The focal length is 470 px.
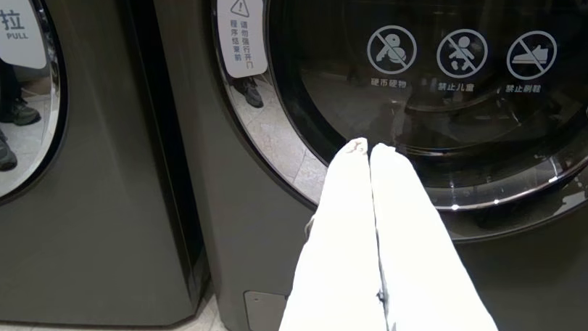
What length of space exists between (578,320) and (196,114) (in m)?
0.667

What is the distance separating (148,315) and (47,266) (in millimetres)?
186

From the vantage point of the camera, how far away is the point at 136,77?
621 mm

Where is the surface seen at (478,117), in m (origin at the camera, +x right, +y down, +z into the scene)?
(0.213, -0.056, 0.541)

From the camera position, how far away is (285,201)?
2.114 feet

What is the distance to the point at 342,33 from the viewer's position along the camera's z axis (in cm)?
51.3

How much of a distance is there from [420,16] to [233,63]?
20.7 centimetres

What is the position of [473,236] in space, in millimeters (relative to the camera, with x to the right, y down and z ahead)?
(241, 94, 618)

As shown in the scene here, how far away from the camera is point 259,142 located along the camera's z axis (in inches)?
23.21

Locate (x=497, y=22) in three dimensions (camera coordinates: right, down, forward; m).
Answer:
(0.209, -0.146, 0.481)

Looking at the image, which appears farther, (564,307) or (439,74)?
(564,307)

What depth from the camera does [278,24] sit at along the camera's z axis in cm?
51.1

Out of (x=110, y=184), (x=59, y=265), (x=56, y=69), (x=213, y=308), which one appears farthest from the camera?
(x=213, y=308)

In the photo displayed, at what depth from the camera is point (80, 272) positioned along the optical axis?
809 mm

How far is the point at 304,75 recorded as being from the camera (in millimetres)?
545

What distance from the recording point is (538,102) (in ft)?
1.718

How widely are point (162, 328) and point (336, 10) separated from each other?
681 mm

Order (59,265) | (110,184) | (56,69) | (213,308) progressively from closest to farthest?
(56,69), (110,184), (59,265), (213,308)

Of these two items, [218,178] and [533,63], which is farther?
[218,178]

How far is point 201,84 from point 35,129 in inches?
9.53

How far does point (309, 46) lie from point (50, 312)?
2.310 feet

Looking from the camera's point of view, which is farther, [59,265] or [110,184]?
[59,265]

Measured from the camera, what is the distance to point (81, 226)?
74.6cm
